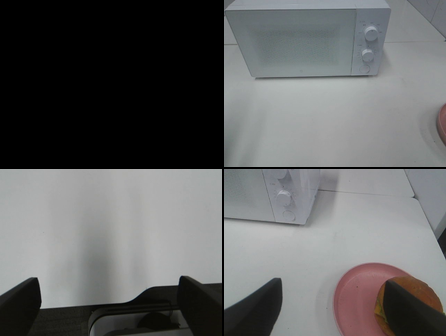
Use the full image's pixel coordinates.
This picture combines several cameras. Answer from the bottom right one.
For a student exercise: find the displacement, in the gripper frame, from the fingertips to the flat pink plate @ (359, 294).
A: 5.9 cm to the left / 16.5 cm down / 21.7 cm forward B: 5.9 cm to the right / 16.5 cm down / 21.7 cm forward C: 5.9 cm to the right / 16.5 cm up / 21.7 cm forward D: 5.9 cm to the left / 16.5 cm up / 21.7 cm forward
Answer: B
